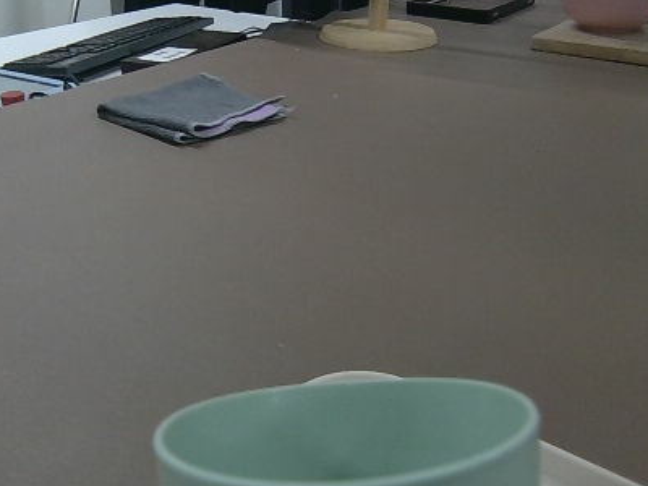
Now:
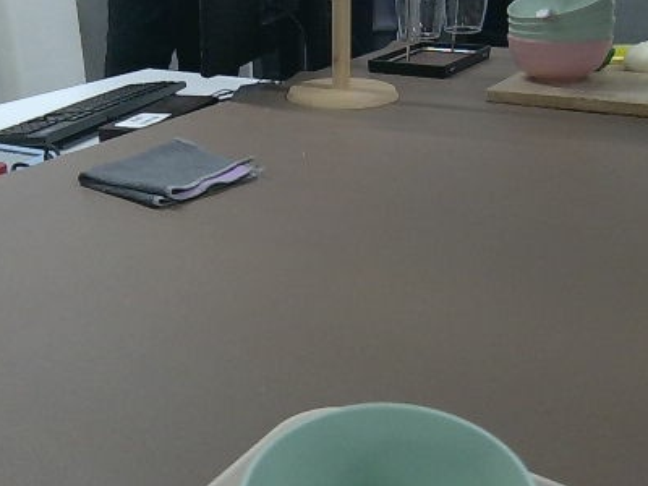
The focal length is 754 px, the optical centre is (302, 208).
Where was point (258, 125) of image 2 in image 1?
[287, 64]
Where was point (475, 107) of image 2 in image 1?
[519, 55]
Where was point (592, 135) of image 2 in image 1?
[645, 90]
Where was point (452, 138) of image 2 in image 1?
[494, 87]
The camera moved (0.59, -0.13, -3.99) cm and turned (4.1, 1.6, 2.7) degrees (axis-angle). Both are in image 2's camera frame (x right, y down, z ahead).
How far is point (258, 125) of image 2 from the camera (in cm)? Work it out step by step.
Match in image 1: (287, 64)
Lens distortion: small
Corrected for the turn = (287, 64) rotated by (-4.1, -1.6, -2.7) degrees = (261, 120)
Shift in y = 120 - 125 = -5 px, too small to triangulate
Depth ~ 88.0 cm
